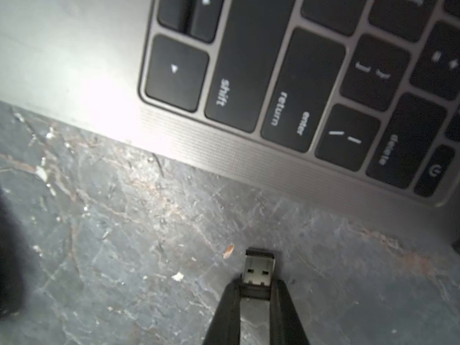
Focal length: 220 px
If you stood behind the lens, would the receiver be on your right compared to the laptop?
A. no
B. yes
B.
Should a gripper that must stay clear of the return key at pixel 288,97 avoid moving left from the laptop, as seen by the camera?
A. no
B. yes
A.
Printing this photo line by line beginning at the top, would the laptop start printing later than the receiver?
A. yes
B. no
B.
If the photo were rotated 90 degrees clockwise, which would be further right: the return key at pixel 288,97 or the receiver?
A. the receiver
B. the return key
B.
